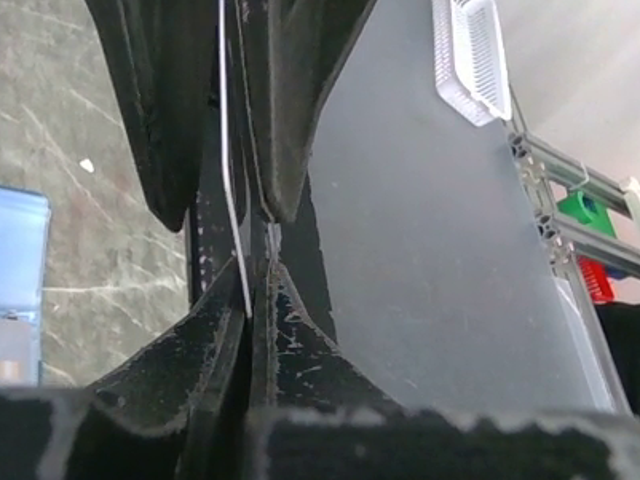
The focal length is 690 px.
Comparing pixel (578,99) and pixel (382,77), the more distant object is pixel (578,99).
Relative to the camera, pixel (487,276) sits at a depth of 73 centimetres.
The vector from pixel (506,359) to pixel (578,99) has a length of 125 centimetres.
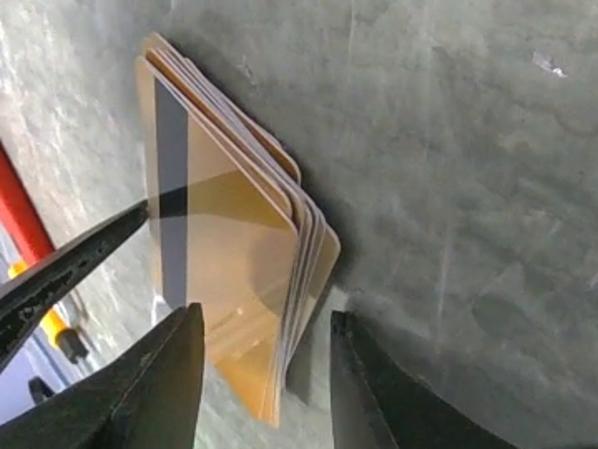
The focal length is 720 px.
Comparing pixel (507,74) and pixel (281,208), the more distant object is pixel (281,208).
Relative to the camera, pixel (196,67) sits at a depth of 16 centimetres.
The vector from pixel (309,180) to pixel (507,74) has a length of 6 centimetres.
